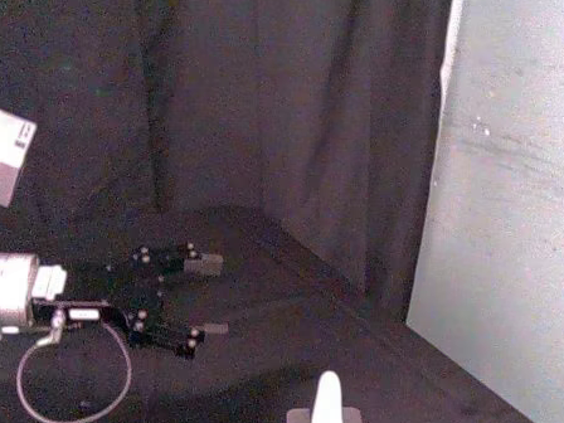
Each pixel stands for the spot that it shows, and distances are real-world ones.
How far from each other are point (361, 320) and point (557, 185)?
0.370 metres

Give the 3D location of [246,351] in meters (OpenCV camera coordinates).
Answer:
(-0.039, 0.152, 0.528)

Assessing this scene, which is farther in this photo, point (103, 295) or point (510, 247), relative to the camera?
point (510, 247)

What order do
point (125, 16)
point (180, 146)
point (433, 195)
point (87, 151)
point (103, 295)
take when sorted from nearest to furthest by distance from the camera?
point (103, 295), point (125, 16), point (87, 151), point (180, 146), point (433, 195)

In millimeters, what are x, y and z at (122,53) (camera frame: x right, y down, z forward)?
(-235, -233, 748)

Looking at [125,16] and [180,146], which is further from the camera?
[180,146]

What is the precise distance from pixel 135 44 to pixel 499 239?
65.1 cm

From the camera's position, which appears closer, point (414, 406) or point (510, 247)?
point (414, 406)

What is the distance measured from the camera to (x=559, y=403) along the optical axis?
74.8cm

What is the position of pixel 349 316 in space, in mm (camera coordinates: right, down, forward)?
(82, 129, 598)

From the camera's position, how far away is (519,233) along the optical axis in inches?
30.63

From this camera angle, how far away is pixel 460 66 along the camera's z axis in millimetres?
843

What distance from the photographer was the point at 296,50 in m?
0.832

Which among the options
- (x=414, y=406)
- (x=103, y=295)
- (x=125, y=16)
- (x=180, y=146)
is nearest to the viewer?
(x=103, y=295)

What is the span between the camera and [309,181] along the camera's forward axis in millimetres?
928

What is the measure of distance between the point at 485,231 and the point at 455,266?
100 millimetres

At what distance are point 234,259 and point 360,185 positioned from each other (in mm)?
323

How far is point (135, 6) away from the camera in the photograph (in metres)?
0.732

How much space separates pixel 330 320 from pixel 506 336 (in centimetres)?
40.4

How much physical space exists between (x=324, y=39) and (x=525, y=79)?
1.045 feet

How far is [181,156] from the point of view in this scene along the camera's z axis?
861mm

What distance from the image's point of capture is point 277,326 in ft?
1.891

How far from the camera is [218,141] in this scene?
2.854ft
